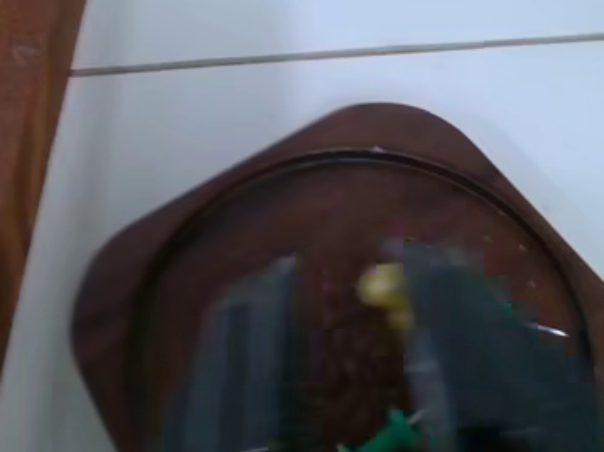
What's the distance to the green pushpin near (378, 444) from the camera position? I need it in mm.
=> 118 mm.
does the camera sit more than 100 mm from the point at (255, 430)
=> No.
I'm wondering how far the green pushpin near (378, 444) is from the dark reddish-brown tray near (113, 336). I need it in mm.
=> 53 mm.
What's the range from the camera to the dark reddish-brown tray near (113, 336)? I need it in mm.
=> 126 mm.
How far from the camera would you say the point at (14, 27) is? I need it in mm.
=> 151 mm.
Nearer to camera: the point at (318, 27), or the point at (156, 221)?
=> The point at (156, 221).
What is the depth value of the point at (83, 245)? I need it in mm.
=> 138 mm.
